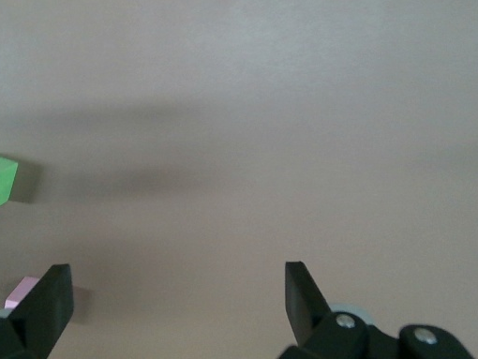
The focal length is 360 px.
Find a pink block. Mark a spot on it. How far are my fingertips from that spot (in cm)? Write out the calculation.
Where the fingertips would meet: pixel (180, 267), depth ≈ 16.4 cm
Pink block: pixel (25, 281), depth ≈ 53.5 cm
Forward = object depth − fingertip depth = 53.5 − 16.4 = 37.1 cm
Right of the fingertips ≈ -25.4 cm
Down from the fingertips ≈ 15.8 cm
Distance = √(forward² + right² + down²) = √(37.1² + (-25.4)² + 15.8²) = 47.7 cm
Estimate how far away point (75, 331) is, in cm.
56.6
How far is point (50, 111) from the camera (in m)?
0.50
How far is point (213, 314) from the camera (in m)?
0.56
